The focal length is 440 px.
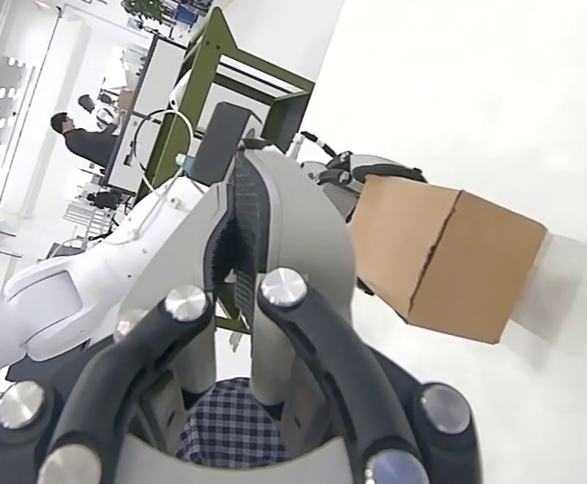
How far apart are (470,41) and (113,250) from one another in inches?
17.87

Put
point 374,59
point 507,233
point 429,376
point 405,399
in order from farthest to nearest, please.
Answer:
point 374,59 > point 429,376 > point 507,233 > point 405,399

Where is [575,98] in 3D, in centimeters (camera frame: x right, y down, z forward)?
(20.3, -10.2, 30.9)

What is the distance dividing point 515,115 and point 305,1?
2304 mm

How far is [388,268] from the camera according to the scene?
0.917 ft

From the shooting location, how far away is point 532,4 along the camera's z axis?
0.356 meters

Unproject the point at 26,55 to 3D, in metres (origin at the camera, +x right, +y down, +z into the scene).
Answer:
(-3.524, -2.425, 5.075)

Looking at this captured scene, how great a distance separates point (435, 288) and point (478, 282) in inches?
1.21

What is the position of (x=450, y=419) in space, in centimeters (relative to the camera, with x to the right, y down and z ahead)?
(2.4, 2.7, 7.2)

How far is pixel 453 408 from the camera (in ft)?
0.242

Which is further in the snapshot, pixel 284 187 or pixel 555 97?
pixel 555 97

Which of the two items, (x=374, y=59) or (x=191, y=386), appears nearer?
(x=191, y=386)

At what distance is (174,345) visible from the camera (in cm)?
8.2

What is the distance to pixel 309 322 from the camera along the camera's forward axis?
8.3 cm

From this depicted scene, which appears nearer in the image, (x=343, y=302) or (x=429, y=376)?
(x=343, y=302)

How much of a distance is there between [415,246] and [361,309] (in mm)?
228

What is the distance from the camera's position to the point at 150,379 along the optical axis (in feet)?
0.259

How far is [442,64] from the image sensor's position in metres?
0.444

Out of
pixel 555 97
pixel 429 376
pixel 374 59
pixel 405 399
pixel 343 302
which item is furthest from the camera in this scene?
pixel 374 59

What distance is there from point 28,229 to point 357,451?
6.448 m

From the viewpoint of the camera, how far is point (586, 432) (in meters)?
0.269

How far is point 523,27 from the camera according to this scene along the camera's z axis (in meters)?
0.361

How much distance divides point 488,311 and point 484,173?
0.451ft
